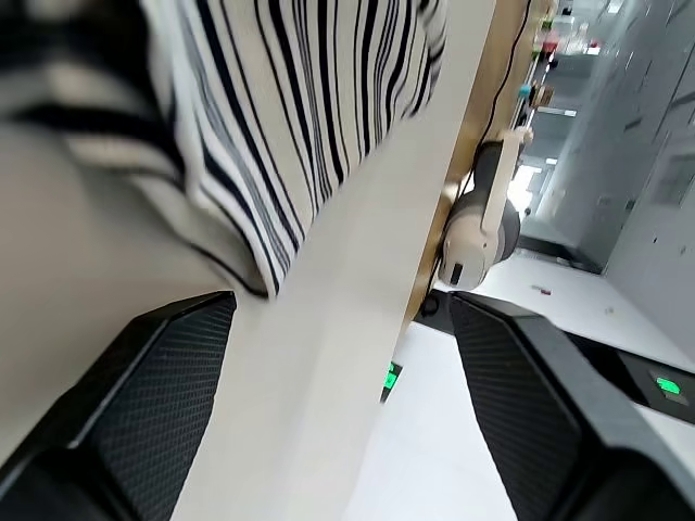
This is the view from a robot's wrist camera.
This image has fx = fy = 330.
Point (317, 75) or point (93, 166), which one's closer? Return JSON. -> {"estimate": "point (93, 166)"}
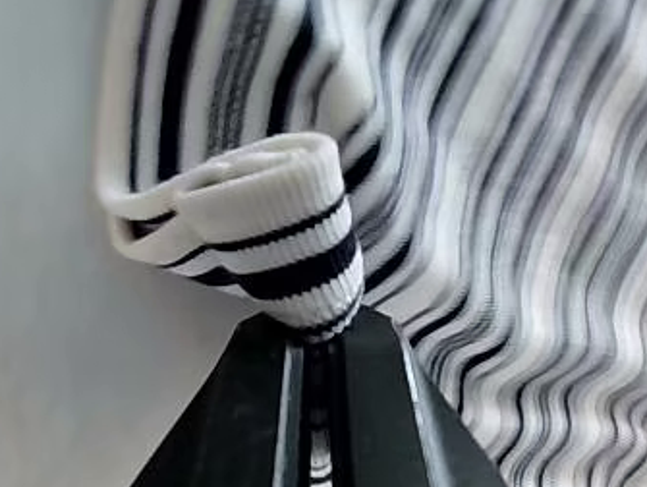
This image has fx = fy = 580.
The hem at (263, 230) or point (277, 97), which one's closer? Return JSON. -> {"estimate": "hem at (263, 230)"}
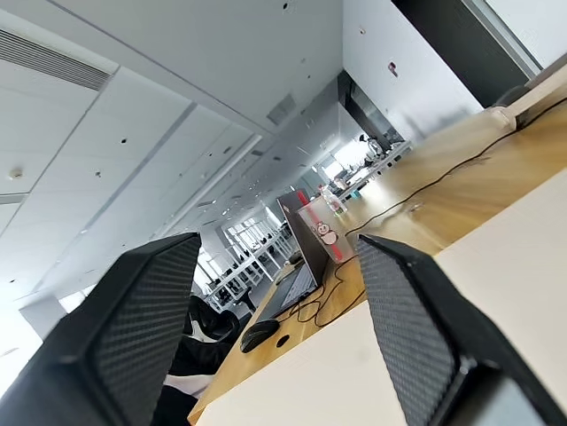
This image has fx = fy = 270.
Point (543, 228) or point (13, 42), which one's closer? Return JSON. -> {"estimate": "point (543, 228)"}
